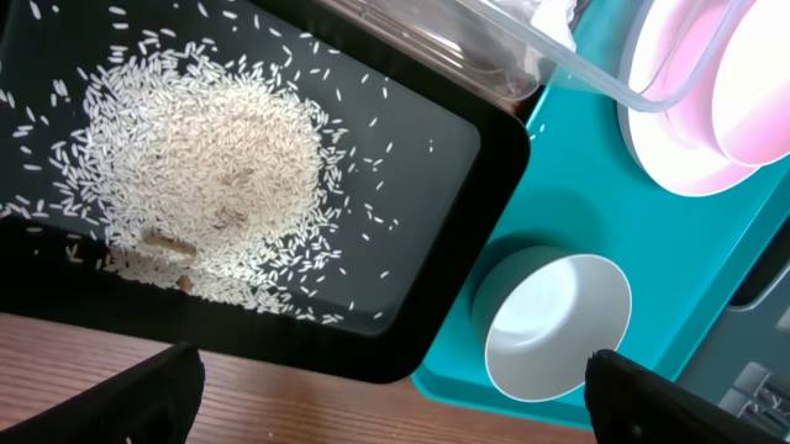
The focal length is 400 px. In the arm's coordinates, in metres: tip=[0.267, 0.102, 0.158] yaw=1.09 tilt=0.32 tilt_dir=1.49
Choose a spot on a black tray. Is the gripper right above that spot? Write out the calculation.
Black tray: at (448, 189)
Where the gripper would land: (315, 192)
Offset right in the picture: about 0.089 m
Offset up in the picture: about -0.003 m
Picture right, in the arm's axes = (cos(yaw), sin(yaw)) = (cos(1.09), sin(1.09)) = (0.462, 0.887)
Picture up, in the arm's axes = (-sin(yaw), cos(yaw)) = (-0.887, 0.462)
Move = offset right * picture right + offset up * picture up = 0.089 * (0.462, 0.887) + (-0.003) * (-0.887, 0.462) = (0.044, 0.078) m
New position = tip + move = (0.267, 0.102) + (0.044, 0.078) = (0.311, 0.180) m
Distance to move = sqrt(0.044^2 + 0.078^2) = 0.090 m
Lined up (within 0.02 m)? 0.090 >= 0.02, so no
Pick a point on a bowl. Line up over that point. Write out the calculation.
Bowl: at (552, 297)
Where the gripper would land: (315, 192)
Offset right in the picture: about 0.185 m
Offset up in the picture: about -0.100 m
Picture right, in the arm's axes = (cos(yaw), sin(yaw)) = (cos(1.09), sin(1.09)) = (0.462, 0.887)
Picture up, in the arm's axes = (-sin(yaw), cos(yaw)) = (-0.887, 0.462)
Move = offset right * picture right + offset up * picture up = 0.185 * (0.462, 0.887) + (-0.100) * (-0.887, 0.462) = (0.174, 0.118) m
New position = tip + move = (0.267, 0.102) + (0.174, 0.118) = (0.441, 0.220) m
Distance to move = sqrt(0.174^2 + 0.118^2) = 0.210 m
Already lined up (within 0.02 m)? 0.210 >= 0.02, so no
